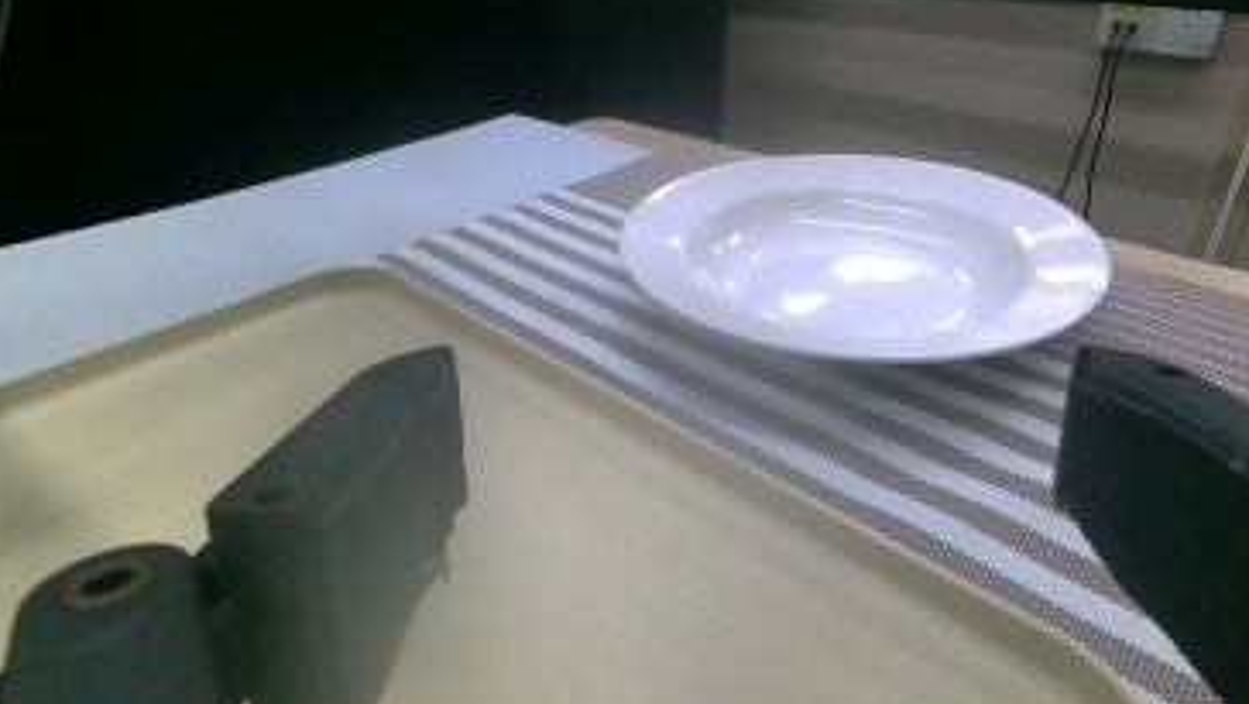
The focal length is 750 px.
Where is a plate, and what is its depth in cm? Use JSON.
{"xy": [835, 259], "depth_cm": 37.7}
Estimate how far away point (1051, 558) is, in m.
0.22
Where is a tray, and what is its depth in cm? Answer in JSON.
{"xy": [670, 609], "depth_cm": 20.2}
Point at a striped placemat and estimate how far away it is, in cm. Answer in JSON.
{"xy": [917, 444], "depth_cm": 26.3}
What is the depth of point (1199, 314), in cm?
33.8
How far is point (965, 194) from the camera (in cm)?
38.4
